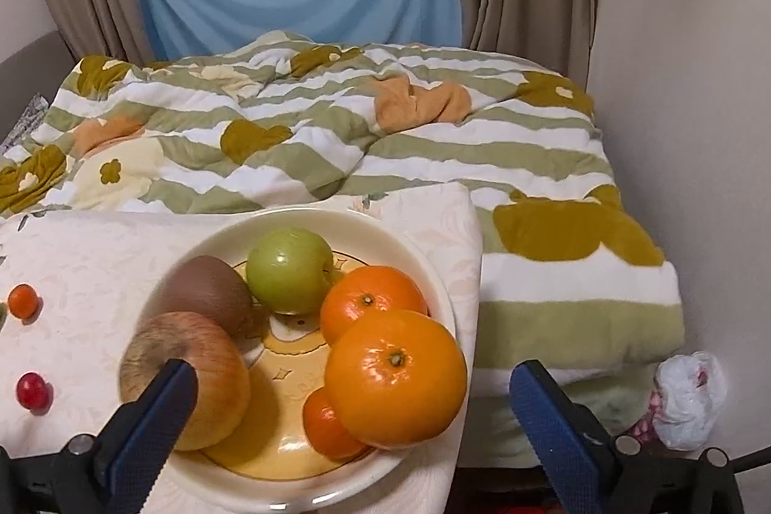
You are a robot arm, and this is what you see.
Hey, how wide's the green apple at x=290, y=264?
53 millimeters

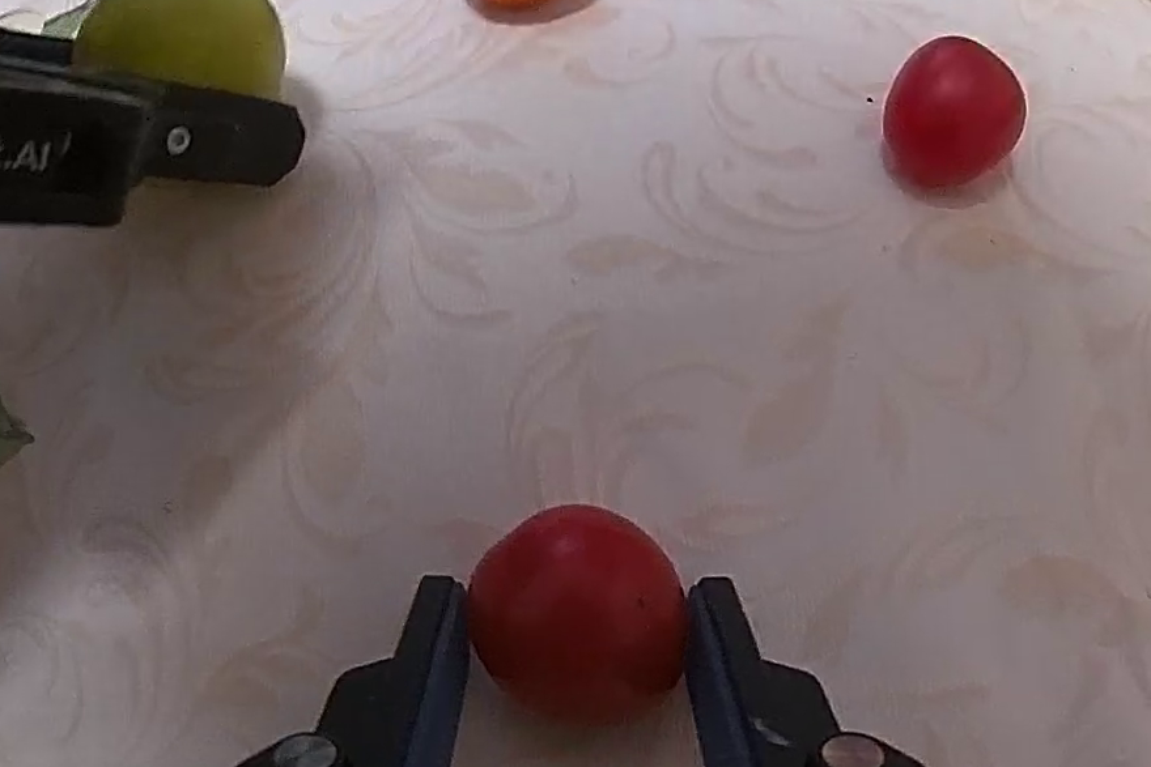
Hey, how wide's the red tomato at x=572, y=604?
30 millimeters

